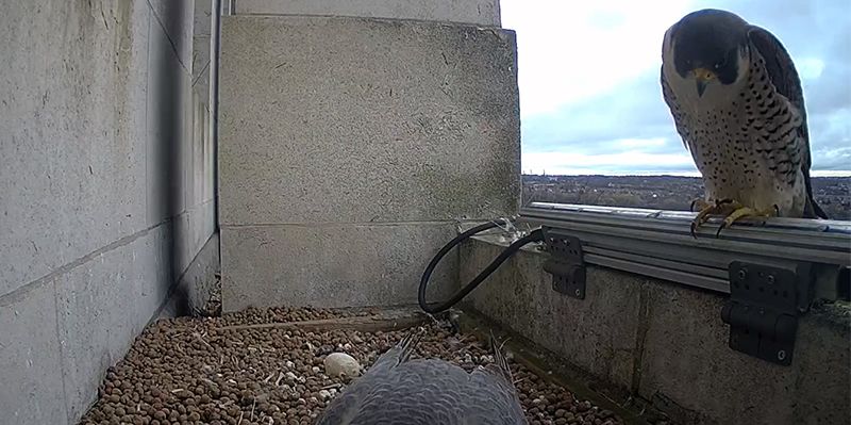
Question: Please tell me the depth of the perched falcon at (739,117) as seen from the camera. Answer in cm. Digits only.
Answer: 146.8

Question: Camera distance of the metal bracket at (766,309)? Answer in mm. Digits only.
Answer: 1213

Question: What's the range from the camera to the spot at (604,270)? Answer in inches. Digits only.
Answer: 61.7

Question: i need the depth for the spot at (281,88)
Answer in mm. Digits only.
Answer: 2104

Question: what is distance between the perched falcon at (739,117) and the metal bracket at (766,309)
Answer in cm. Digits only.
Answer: 37.3

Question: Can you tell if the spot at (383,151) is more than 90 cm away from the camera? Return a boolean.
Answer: true

